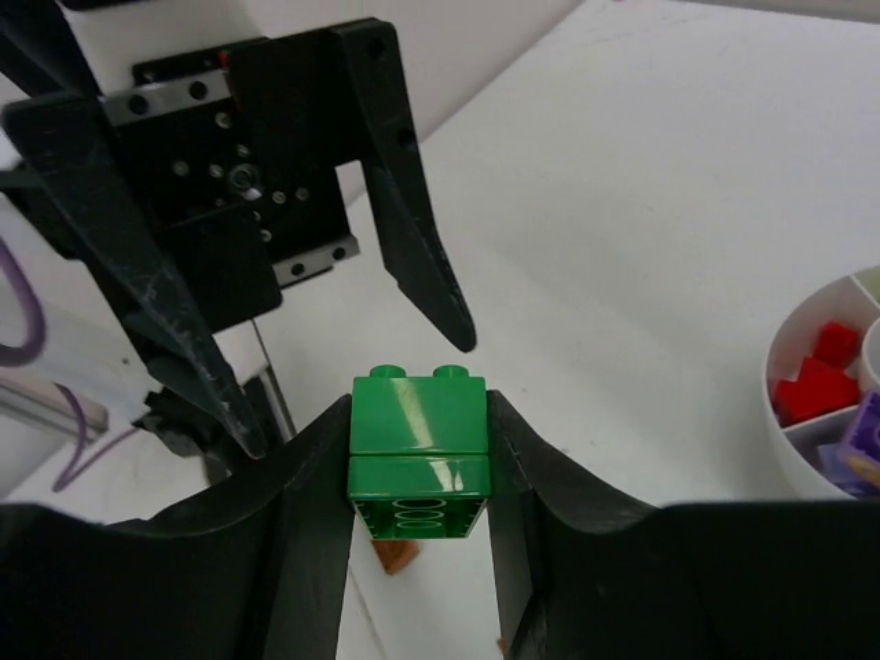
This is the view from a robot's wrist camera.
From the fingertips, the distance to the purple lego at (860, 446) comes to 20.6 centimetres.
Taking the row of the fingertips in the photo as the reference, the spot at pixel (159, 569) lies below it.
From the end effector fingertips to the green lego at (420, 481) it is 3.3 centimetres.
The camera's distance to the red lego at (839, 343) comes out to 31.2 centimetres.
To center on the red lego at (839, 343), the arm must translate right.
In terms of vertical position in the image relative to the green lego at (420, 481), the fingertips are further up.
